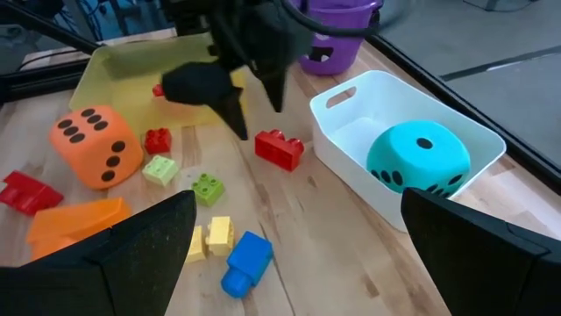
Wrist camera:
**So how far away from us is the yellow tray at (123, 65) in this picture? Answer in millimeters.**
The yellow tray at (123, 65) sits about 536 millimeters away.

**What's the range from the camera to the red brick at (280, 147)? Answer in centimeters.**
The camera is 37.7 centimeters from the red brick at (280, 147).

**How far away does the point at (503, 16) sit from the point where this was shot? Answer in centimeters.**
It's roughly 266.1 centimeters from the lens.

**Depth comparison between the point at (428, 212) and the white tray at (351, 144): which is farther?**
The white tray at (351, 144) is deeper.

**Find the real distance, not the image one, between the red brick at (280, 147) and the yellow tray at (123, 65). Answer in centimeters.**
Best guess: 37.3 centimeters.

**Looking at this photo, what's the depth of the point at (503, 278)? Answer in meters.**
0.065 meters or so.

